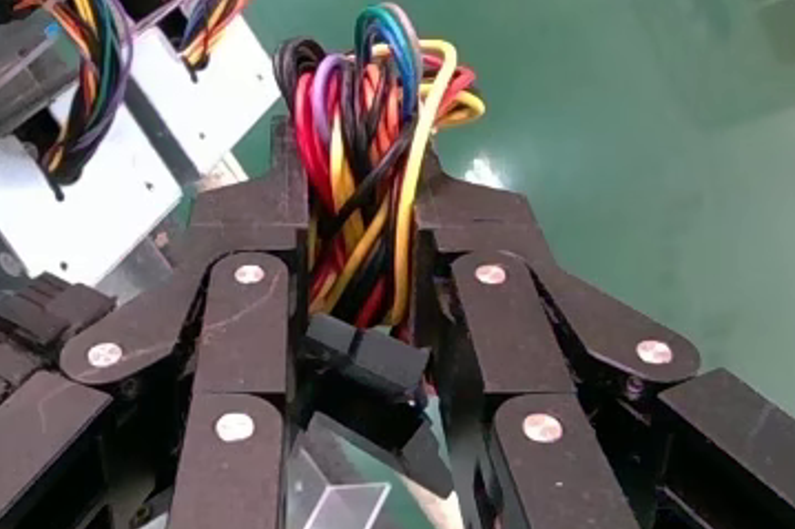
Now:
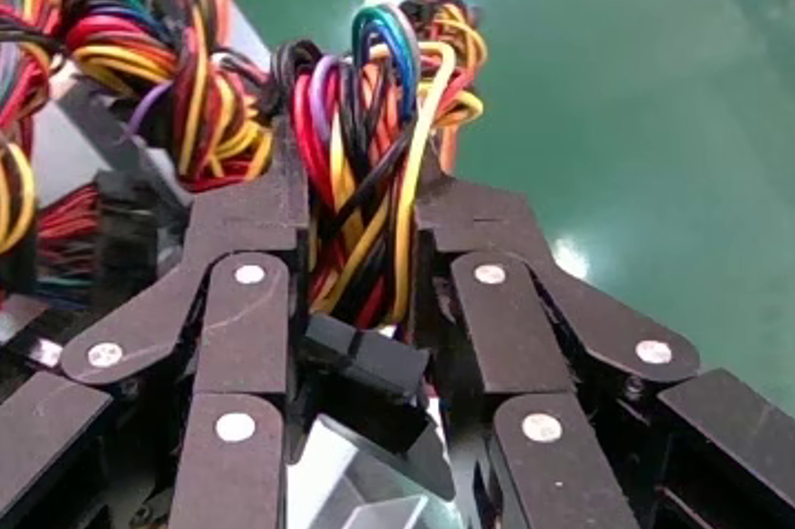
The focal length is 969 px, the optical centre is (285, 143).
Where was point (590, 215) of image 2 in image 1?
[504, 136]
